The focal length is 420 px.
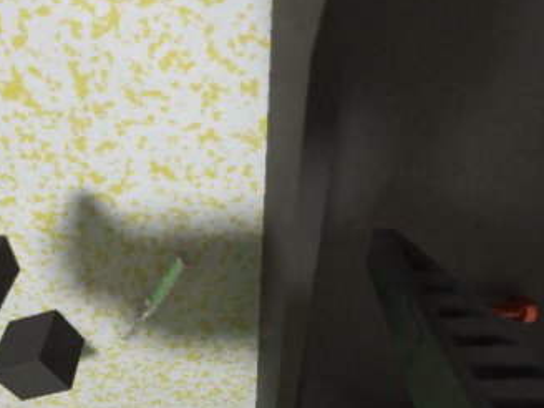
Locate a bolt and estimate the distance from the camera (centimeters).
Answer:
[516,309], 19.5 centimeters

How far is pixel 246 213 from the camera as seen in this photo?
0.157m

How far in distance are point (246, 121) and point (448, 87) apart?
62 millimetres

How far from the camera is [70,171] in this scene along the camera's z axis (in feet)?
0.449

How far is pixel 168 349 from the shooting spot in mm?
206

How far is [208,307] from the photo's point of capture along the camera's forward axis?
189 millimetres

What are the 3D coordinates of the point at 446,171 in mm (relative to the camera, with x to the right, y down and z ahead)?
(60, -12, 152)

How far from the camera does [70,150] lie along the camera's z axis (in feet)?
0.432

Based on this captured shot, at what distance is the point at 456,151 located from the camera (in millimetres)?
147

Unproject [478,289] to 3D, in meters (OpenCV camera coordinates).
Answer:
(0.089, 0.037, 0.196)

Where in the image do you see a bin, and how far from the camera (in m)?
(450, 150), 0.147 m

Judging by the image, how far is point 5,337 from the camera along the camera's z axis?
174 millimetres

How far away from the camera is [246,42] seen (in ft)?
0.387

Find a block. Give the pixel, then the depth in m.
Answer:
[37, 355], 0.162 m
